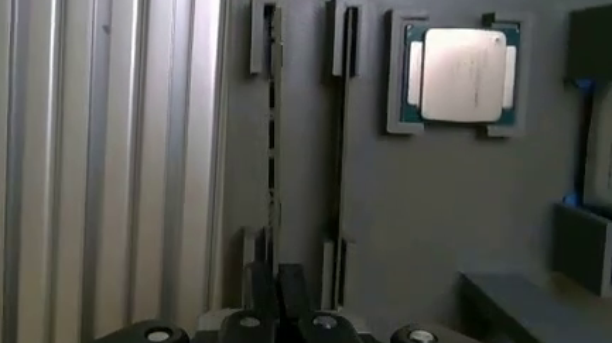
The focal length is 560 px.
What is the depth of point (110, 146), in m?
0.27
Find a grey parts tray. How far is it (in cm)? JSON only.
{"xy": [409, 211], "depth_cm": 27.1}
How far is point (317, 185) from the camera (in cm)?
27.0
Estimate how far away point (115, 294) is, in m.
0.28
